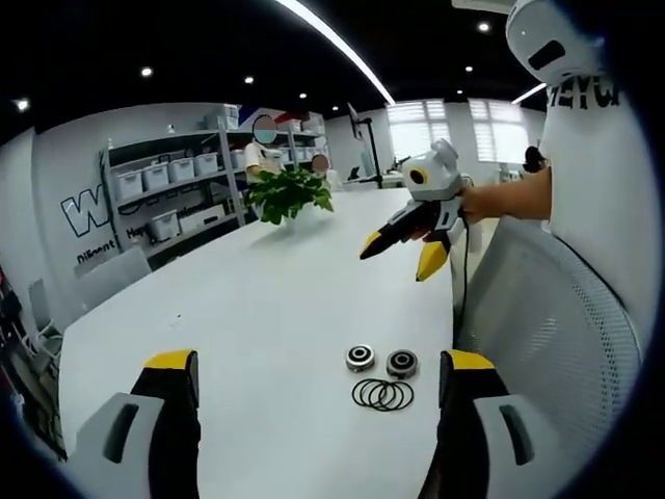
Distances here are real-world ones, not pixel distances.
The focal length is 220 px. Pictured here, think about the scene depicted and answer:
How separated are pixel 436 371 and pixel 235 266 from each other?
0.698 m

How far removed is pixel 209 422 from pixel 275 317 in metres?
0.254

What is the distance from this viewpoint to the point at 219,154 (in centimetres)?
237.0

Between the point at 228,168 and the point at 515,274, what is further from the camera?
the point at 228,168

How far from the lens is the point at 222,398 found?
24.4 centimetres

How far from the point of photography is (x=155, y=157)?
183.8 centimetres

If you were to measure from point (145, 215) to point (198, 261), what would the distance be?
1.865m

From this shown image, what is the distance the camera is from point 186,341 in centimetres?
37.3

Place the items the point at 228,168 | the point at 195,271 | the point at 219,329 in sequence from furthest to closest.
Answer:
1. the point at 228,168
2. the point at 195,271
3. the point at 219,329

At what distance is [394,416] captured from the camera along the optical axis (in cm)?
19.7

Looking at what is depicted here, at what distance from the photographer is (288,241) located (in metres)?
0.901

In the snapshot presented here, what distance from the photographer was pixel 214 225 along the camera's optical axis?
2260mm

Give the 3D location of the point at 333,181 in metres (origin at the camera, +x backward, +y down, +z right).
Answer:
(-2.333, -0.792, 0.048)

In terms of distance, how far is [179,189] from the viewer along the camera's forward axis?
2.136m

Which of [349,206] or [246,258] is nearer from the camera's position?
[246,258]

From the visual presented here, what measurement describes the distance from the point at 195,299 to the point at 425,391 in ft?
1.978

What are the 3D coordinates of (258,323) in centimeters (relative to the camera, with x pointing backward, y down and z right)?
(-41.4, 14.3, -14.3)
